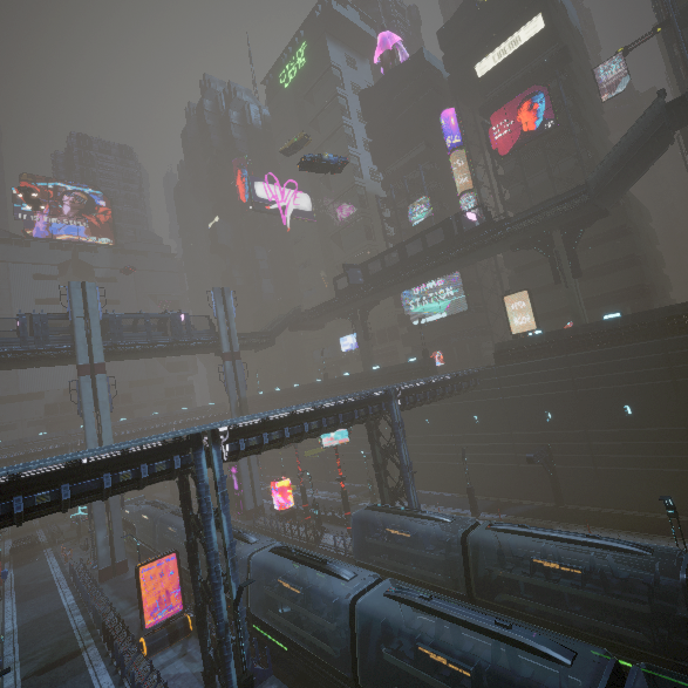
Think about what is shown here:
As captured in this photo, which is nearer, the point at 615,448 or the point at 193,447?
the point at 193,447

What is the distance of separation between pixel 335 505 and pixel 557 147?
45.6 meters

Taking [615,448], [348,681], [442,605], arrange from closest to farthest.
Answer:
[442,605], [348,681], [615,448]

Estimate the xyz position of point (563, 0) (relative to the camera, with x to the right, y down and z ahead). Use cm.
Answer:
(2686, -4211, 4575)

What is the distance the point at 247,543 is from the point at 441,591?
10848 mm

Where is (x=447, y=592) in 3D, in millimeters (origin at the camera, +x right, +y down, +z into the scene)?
(5109, 12298, 18705)

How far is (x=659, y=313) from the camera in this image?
26430mm

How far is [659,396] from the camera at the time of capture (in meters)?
26.2

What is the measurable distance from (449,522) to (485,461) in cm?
1804

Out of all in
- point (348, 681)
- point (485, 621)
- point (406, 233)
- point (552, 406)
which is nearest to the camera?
point (485, 621)

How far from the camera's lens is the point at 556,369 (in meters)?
30.7

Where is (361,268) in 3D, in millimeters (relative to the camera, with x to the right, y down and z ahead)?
(2194, -9379, 46716)

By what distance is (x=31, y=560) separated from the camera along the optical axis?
1672 inches

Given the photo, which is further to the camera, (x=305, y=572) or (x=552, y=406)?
(x=552, y=406)

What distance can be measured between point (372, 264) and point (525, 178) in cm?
2974

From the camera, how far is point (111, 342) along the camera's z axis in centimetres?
3755

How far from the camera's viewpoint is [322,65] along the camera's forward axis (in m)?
70.7

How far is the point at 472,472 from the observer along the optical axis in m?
37.0

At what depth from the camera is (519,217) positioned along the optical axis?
1282 inches

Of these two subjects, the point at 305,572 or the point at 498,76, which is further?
the point at 498,76

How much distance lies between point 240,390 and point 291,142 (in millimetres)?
31215

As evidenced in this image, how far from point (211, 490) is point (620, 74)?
103236 mm

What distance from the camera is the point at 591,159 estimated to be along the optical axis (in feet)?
124
